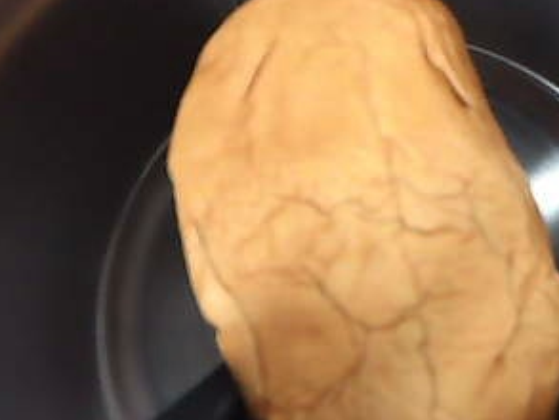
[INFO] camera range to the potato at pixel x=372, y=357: 0.10 m
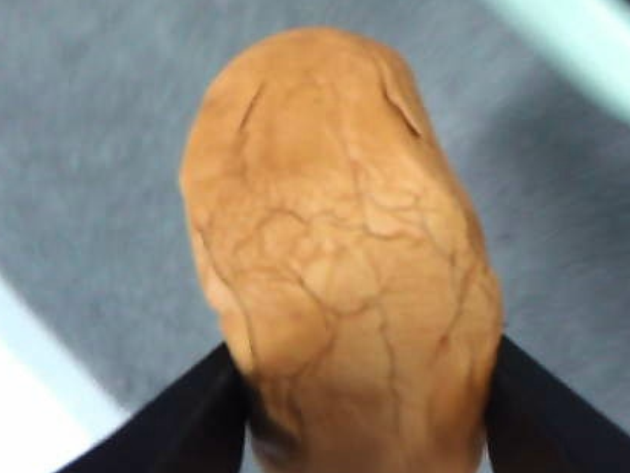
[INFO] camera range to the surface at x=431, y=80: 0.26 m
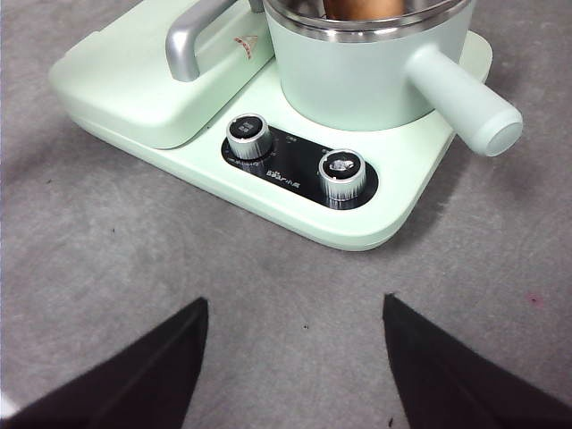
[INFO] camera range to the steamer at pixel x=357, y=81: 0.28 m
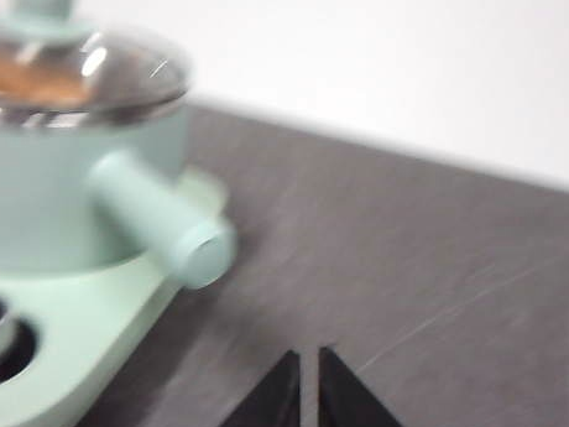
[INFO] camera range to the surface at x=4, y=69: 0.28 m
